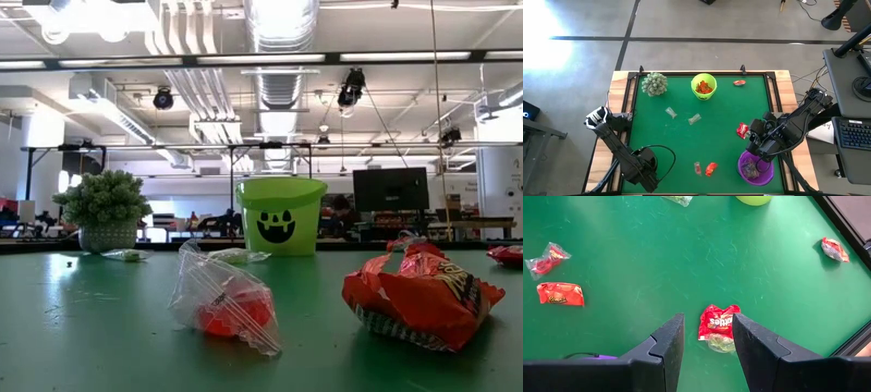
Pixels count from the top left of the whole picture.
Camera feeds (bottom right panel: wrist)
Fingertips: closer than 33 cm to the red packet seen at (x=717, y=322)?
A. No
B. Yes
B
